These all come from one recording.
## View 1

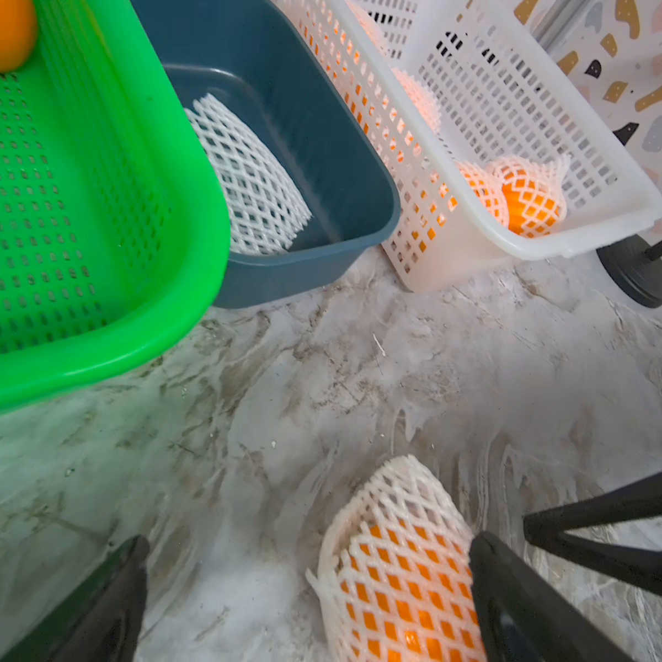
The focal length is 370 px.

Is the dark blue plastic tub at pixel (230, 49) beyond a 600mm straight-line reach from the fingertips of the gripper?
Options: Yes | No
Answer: No
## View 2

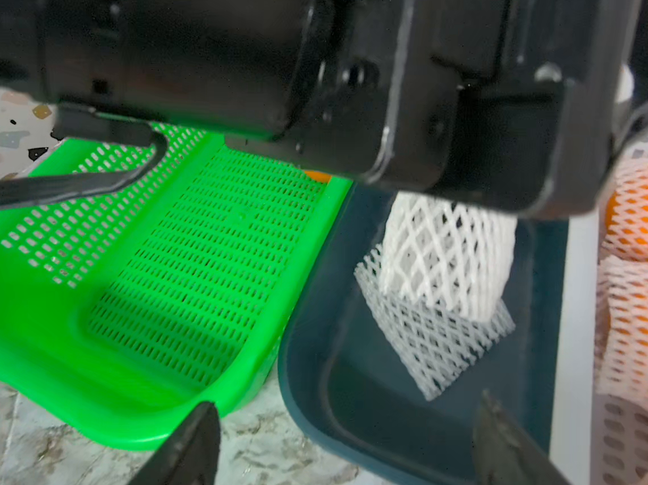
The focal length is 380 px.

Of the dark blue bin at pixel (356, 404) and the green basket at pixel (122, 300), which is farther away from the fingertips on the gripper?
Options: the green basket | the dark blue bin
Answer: the green basket
